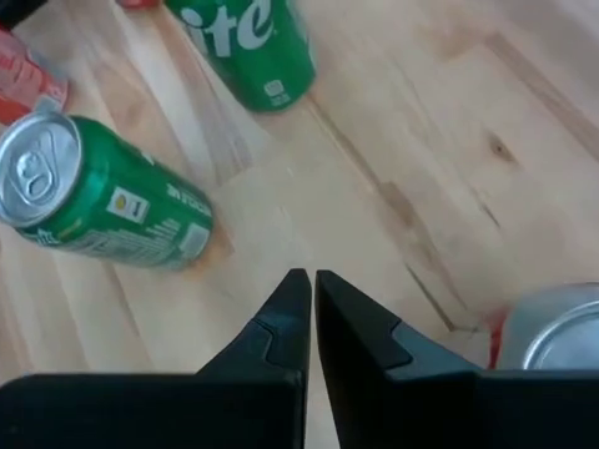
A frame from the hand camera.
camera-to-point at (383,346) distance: 66 mm
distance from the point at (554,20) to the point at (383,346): 278 mm
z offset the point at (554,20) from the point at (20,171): 83 mm
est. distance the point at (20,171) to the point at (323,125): 180 mm
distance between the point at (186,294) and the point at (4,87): 205 mm
